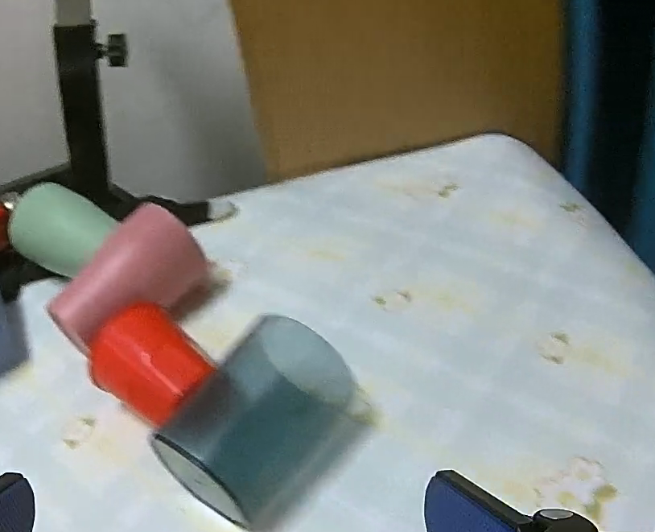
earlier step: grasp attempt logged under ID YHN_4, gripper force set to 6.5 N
Camera-to-floral tablecloth at (459, 297) range (inches)?
Roughly 15.9 in.
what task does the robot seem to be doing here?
probably picking up or sorting cups
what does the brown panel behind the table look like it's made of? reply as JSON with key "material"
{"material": "cardboard or wood"}
what depth is the green cup at (53, 228) at
Report lengths in inches.
Roughly 17.3 in.
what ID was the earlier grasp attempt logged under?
The grasp attempt was logged under YHN_4.
How far from the translucent teal cup at (258, 422) is the pink cup at (129, 277) (inches)?
Roughly 6.2 in.
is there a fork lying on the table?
no, no fork in view
Looking at this photo, would you say the exercise bike at (65, 15) is nearer to the camera than the translucent teal cup at (258, 422)? Write 1 for yes and 0 for no.
0
